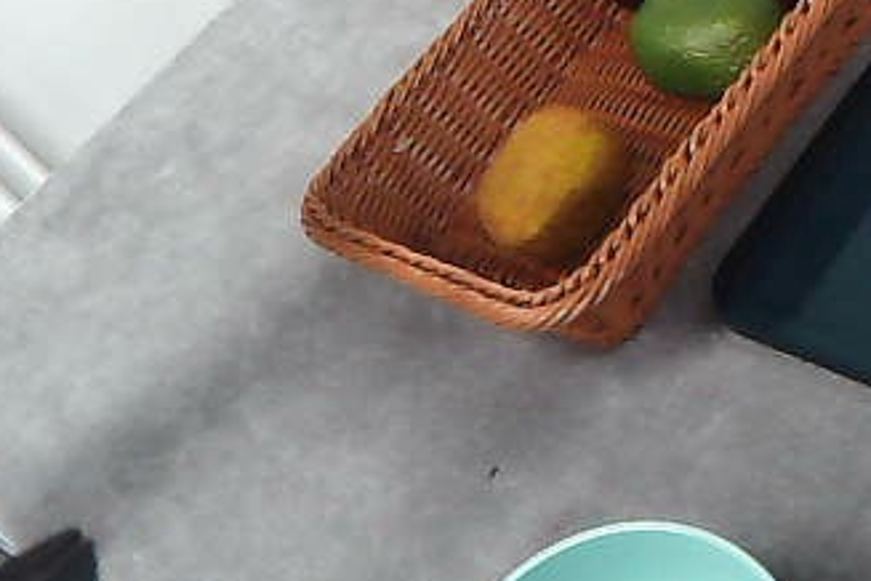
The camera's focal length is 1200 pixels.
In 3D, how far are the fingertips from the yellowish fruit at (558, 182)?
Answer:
14.9 in
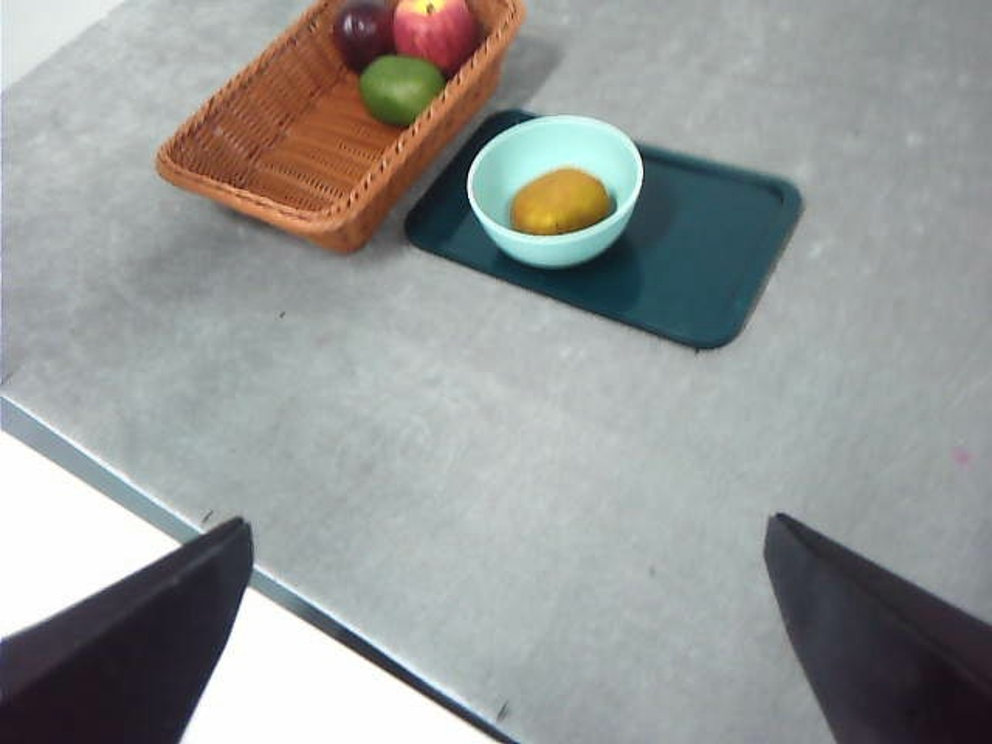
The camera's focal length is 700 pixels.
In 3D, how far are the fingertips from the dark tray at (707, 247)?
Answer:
16.4 in
